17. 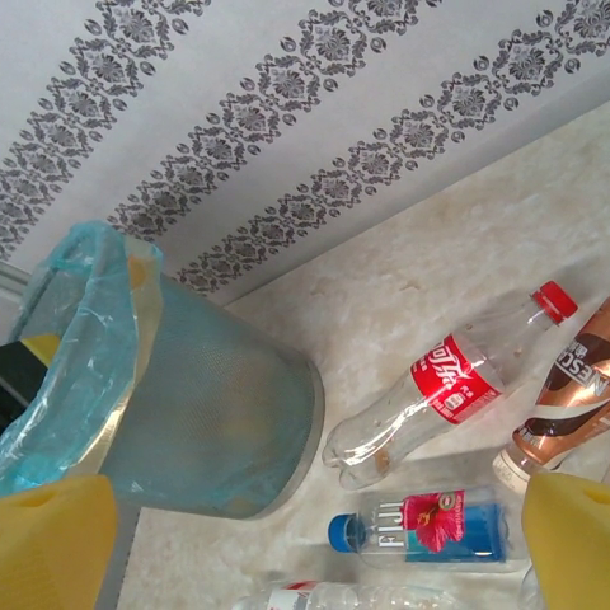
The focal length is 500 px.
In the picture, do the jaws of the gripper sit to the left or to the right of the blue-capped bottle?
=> left
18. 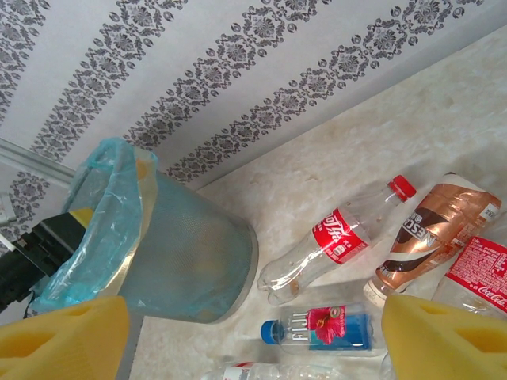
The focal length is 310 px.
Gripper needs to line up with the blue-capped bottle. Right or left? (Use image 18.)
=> right
